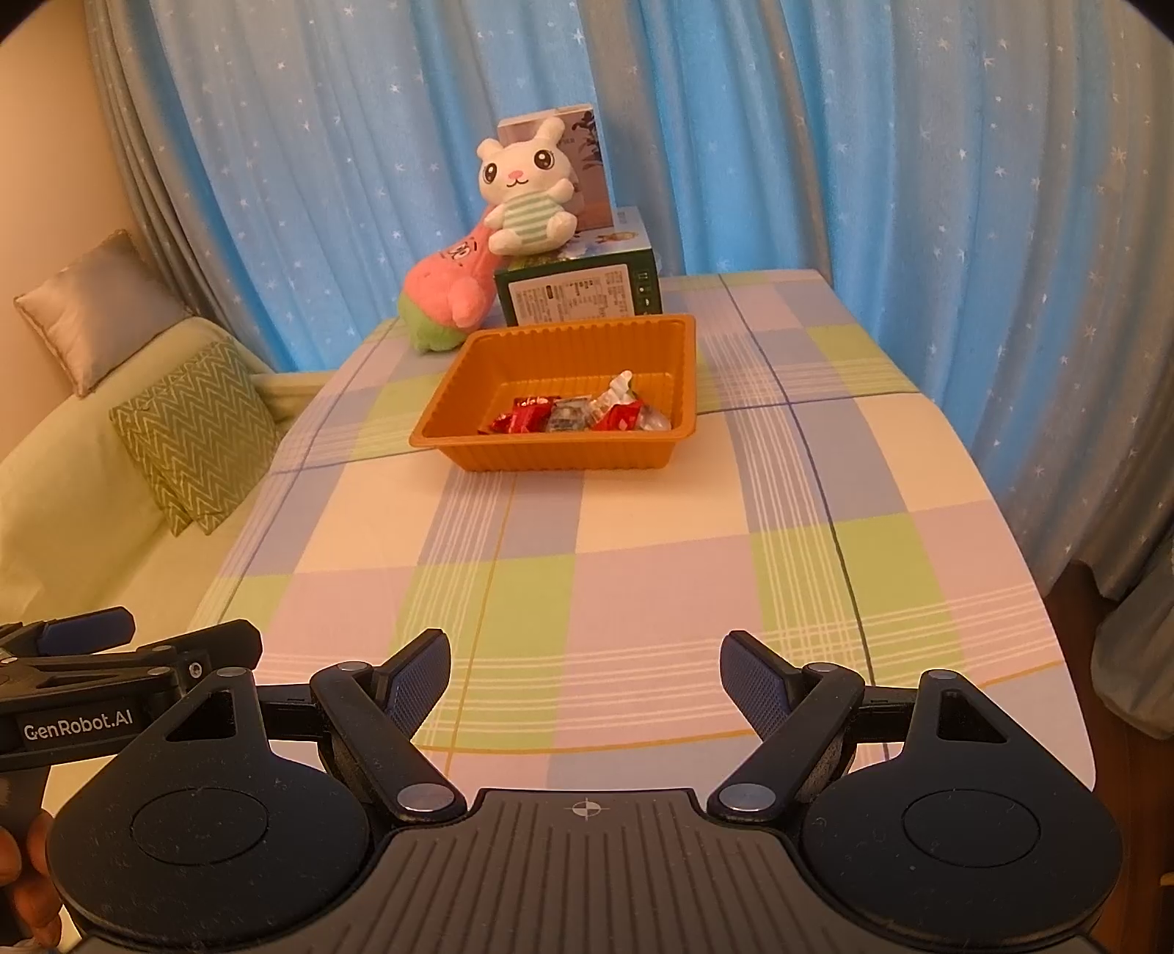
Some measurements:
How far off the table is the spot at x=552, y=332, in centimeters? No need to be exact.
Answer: 7 centimetres.
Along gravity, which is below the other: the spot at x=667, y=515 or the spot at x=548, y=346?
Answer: The spot at x=667, y=515.
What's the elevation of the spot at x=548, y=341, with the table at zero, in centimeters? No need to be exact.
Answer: 5 centimetres.
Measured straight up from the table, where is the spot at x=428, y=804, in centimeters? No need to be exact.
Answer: 28 centimetres.
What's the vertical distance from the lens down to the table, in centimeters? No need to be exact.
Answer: 34 centimetres.
